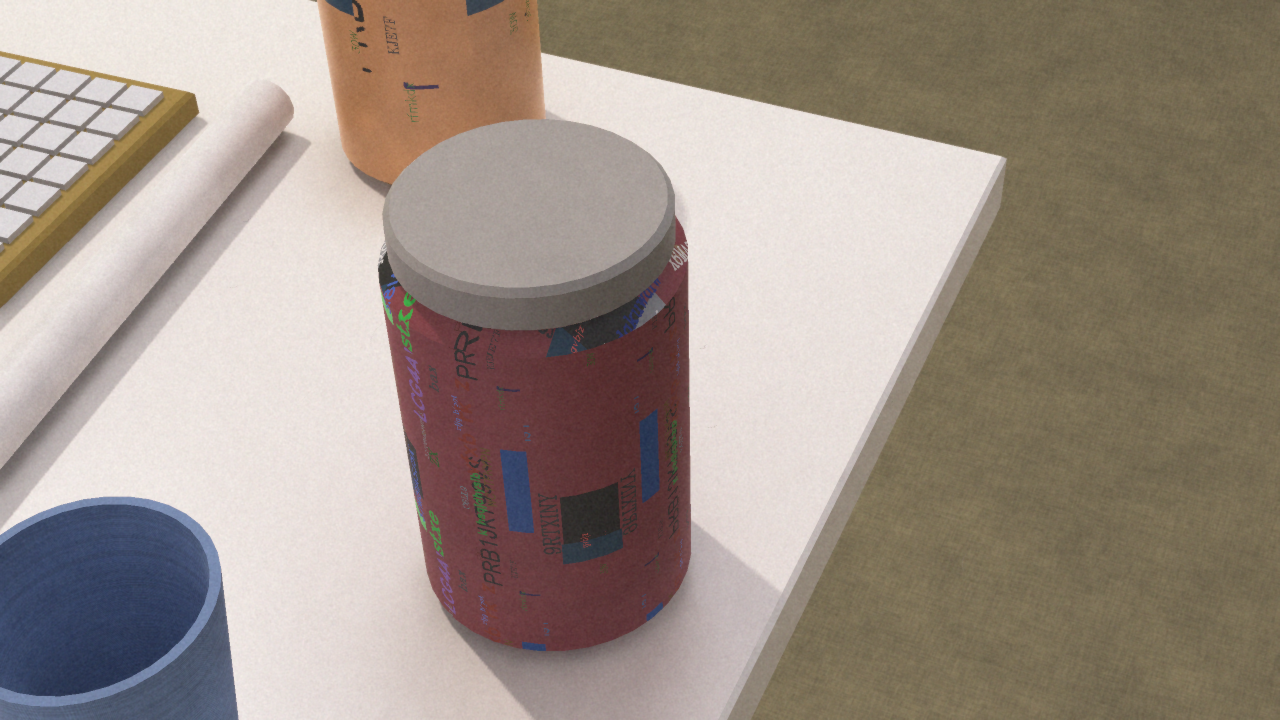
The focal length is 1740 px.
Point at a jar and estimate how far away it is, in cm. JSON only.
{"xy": [543, 378], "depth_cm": 46.7}
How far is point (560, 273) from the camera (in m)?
0.46
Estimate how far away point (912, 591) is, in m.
1.43
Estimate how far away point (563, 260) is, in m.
0.46
